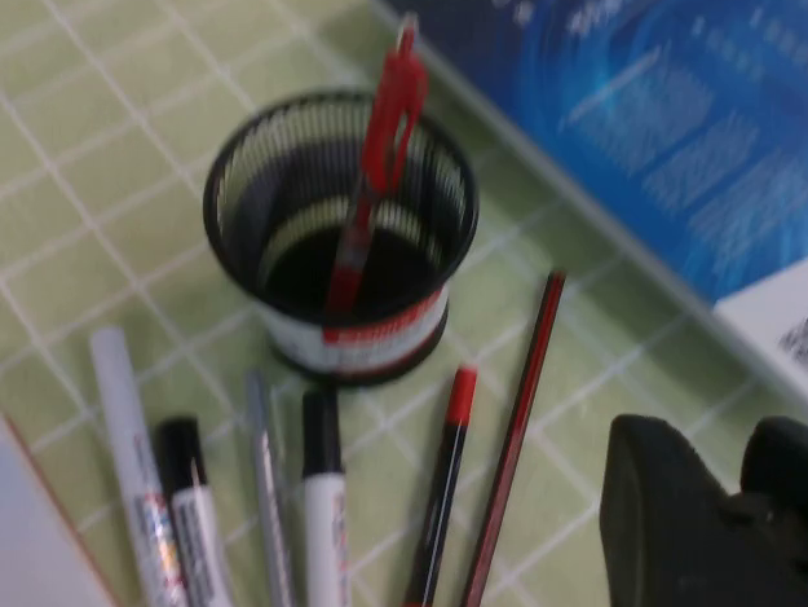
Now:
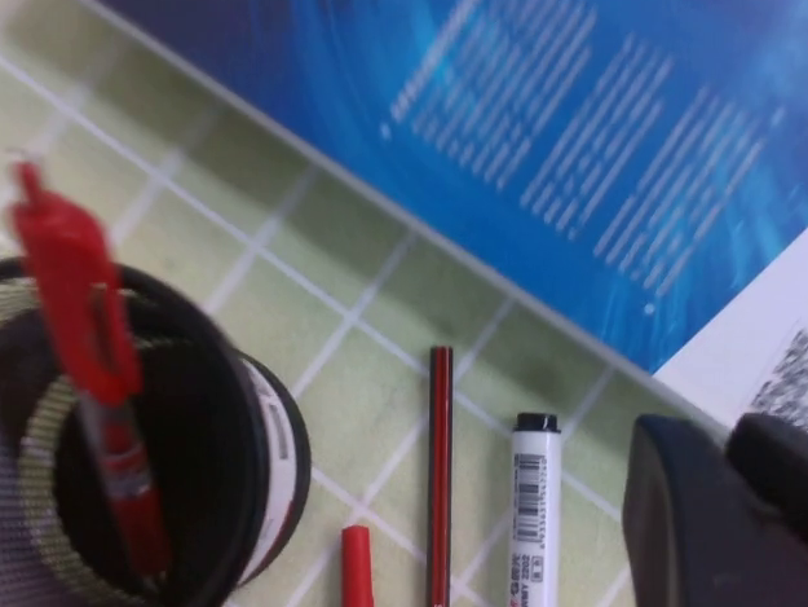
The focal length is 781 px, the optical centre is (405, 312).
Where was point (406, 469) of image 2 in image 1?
[512, 349]
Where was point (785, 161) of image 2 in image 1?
out of view
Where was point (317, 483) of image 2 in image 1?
[446, 338]
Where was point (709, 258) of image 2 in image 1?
[760, 249]
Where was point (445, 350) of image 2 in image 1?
[560, 275]
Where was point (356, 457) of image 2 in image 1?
[479, 331]
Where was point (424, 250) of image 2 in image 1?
[562, 216]
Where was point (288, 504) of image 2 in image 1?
[440, 323]
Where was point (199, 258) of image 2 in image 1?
hidden
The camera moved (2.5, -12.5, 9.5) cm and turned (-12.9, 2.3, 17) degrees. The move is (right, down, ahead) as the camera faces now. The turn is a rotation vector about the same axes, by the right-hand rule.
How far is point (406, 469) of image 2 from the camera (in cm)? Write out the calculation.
In image 1: (512, 349)
Lens distortion: small
Without the rotation = (512, 349) rotated by (12.9, -2.3, -17) degrees = (462, 145)
Shift in y = 145 - 469 = -324 px
Pixels from centre = 145 - 312 = -167 px
Depth = (focal length · move down - pixels from centre · move ahead) / shift = (781 · (-12.5) - (-167) · 9.5) / (-324) = (-9762.5 - (-1586.5)) / (-324) = -8176 / (-324) = 25.2 cm
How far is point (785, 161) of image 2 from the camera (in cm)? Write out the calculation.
In image 1: out of view, so can't triangulate
Estimated depth ≈ 22.6 cm
